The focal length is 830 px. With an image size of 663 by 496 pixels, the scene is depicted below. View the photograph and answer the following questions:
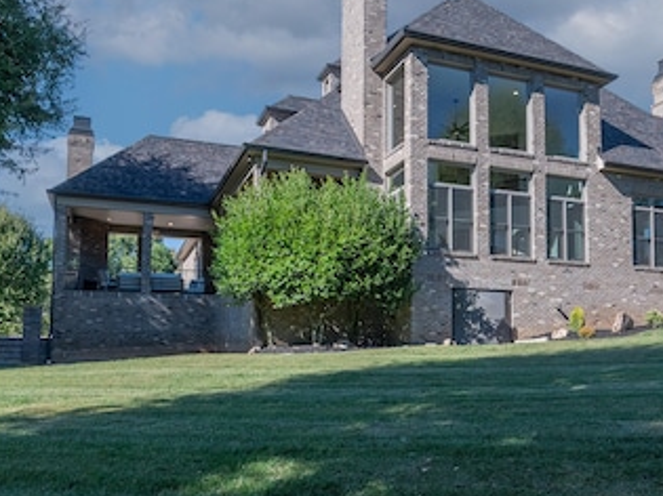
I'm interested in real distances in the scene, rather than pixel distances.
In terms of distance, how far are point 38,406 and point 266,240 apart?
34.8 ft

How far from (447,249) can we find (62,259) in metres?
10.6

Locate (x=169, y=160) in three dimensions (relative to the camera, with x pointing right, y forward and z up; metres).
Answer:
(-5.15, 27.65, 2.85)

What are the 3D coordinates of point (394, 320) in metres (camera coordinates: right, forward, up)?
(1.61, 20.70, -1.81)

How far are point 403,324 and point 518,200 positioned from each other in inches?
182

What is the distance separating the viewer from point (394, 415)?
22.2 feet

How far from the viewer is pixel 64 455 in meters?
5.59

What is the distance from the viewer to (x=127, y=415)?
762 centimetres

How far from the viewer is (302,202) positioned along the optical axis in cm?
1878

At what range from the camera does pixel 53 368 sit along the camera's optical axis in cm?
1524

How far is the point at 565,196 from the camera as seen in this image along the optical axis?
2200 centimetres

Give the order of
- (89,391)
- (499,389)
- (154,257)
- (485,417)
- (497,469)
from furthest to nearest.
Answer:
(154,257) → (89,391) → (499,389) → (485,417) → (497,469)

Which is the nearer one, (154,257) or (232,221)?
(232,221)

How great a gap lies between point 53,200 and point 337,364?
1364 centimetres

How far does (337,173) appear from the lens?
2170 centimetres

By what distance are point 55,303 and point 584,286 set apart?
46.7 ft

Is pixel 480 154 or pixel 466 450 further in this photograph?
pixel 480 154

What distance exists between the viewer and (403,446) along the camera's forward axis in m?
5.23

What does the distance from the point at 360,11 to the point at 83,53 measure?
803cm

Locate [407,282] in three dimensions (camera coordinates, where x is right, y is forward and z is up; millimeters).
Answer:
(1826, 19572, -820)

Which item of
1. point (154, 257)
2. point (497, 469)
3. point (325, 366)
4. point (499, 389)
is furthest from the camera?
point (154, 257)

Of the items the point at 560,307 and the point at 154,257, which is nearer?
the point at 560,307

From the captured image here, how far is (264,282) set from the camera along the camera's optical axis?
19.0 m
